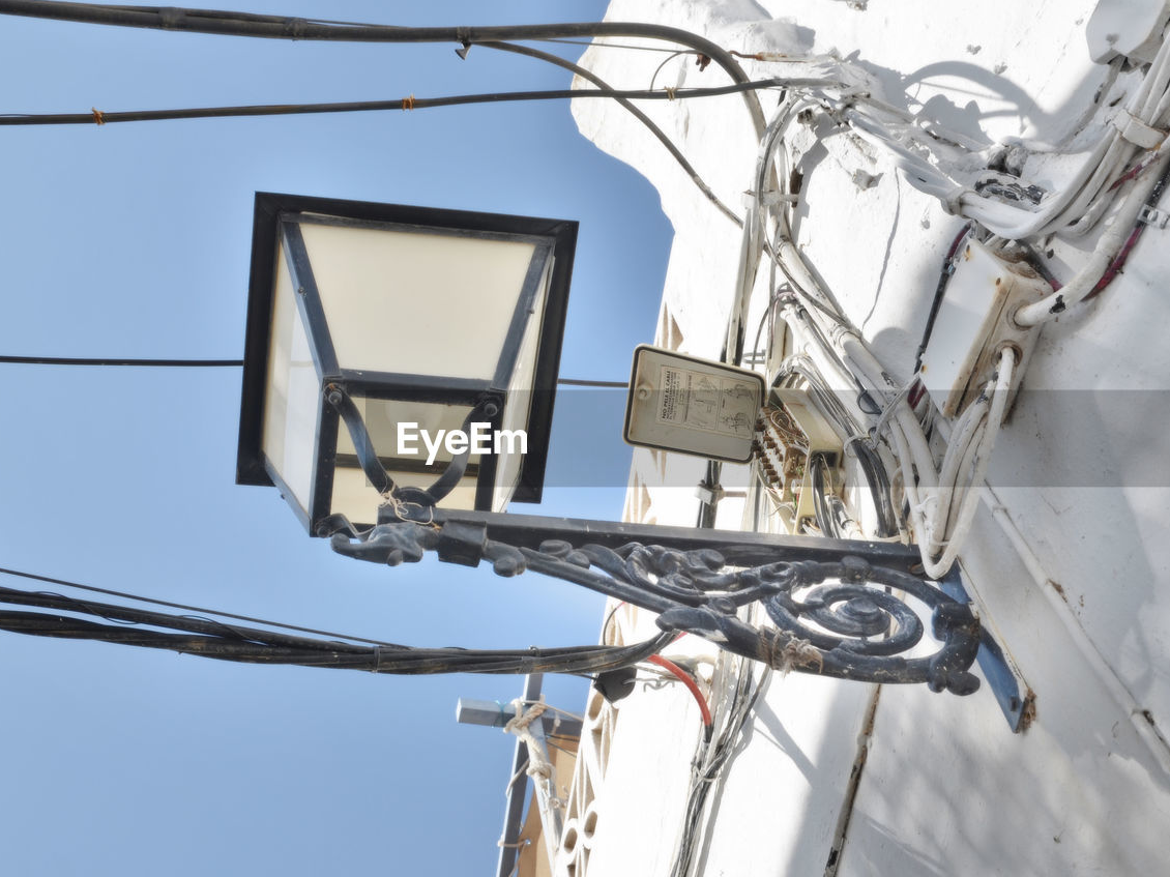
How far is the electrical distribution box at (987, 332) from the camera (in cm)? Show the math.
Opposite edges: (1006, 258), (949, 418)
Actual size: about 33.9 cm
Size in pixels = sqrt((1006 - 949)^2 + (418 - 258)^2) = 170 px
Focal length: about 1110 px
Distance from the camera = focal length * actual size / size in pixels = 1110 * 33.9 / 170 = 221.3 cm
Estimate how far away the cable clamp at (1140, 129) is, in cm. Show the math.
Opposite edges: (1113, 119), (1160, 144)
Actual size: about 9.1 cm
Size in pixels = sqrt((1160 - 1113)^2 + (144 - 119)^2) = 53 px
Distance from the camera = focal length * actual size / size in pixels = 1110 * 9.1 / 53 = 190.6 cm
